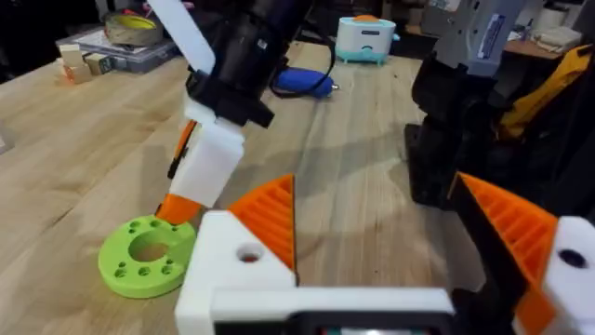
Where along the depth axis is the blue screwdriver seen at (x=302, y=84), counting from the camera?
Roughly 25.1 inches.
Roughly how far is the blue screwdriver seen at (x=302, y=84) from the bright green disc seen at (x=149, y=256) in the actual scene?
Roughly 16.7 inches.
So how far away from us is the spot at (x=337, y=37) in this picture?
Roughly 32.1 inches.
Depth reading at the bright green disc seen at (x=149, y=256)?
Roughly 13.0 inches.
